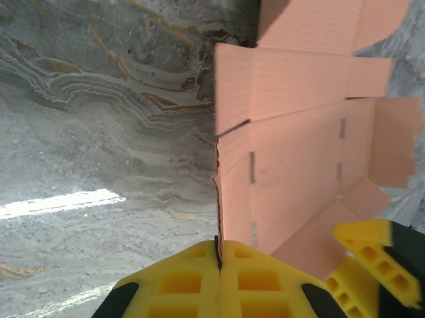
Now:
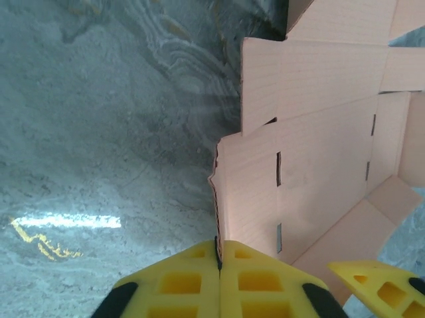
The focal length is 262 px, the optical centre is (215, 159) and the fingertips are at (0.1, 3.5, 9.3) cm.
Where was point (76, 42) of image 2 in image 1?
out of view
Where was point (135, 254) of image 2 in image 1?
[96, 257]
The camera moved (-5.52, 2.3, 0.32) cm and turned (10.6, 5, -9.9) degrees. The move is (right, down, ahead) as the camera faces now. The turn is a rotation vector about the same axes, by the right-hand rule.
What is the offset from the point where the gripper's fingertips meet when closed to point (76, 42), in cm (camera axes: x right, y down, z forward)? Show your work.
In image 1: out of view, so can't triangulate
Depth by eye ≈ 9.1 cm
Right of the camera = (x - centre x) × depth / focal length = (76 - 215) × 9.1 / 262 = -4.8 cm
Down from the camera = (y - centre y) × depth / focal length = (42 - 159) × 9.1 / 262 = -4.1 cm
From the fingertips = (right, down, depth) - fingertips = (-4.8, -4.1, 9.1) - (0.1, 3.5, 9.3) = (-4.9, -7.6, -0.2) cm
If I closed now, would that point be between the fingertips? no
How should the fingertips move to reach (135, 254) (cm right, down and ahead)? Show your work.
In image 1: (96, 257)
Lens distortion: small
Corrected for the turn = (96, 257) rotated by (-10.6, -5, 9.9) degrees = (33, 295)
Shift in x = 33 - 135 = -102 px
Pixels from centre = 33 - 215 = -182 px
Depth = (focal length × move right - pixels from centre × move ahead) / shift = (262 × (-5.52) - (-182) × 0.32) / (-102) = (-1446.24 - (-58.24)) / (-102) = -1388 / (-102) = 13.6 cm
Right of the camera = (x - centre x) × depth / focal length = (135 - 215) × 13.6 / 262 = -4.2 cm
Down from the camera = (y - centre y) × depth / focal length = (254 - 159) × 13.6 / 262 = 4.9 cm
From the fingertips = (right, down, depth) - fingertips = (-4.2, 4.9, 13.6) - (0.1, 3.5, 9.3) = (-4.3, 1.4, 4.3) cm
If I closed now, would that point be between the fingertips? no
